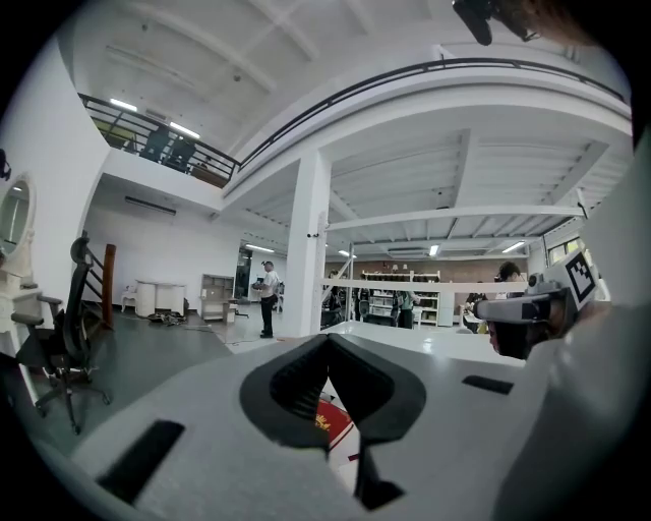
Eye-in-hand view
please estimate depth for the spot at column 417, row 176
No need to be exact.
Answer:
185 cm.
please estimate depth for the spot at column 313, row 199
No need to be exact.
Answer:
123 cm.
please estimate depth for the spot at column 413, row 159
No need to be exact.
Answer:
155 cm.
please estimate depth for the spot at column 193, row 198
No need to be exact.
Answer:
225 cm.
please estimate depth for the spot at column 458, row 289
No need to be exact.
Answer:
65 cm.
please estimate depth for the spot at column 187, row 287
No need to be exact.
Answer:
302 cm.
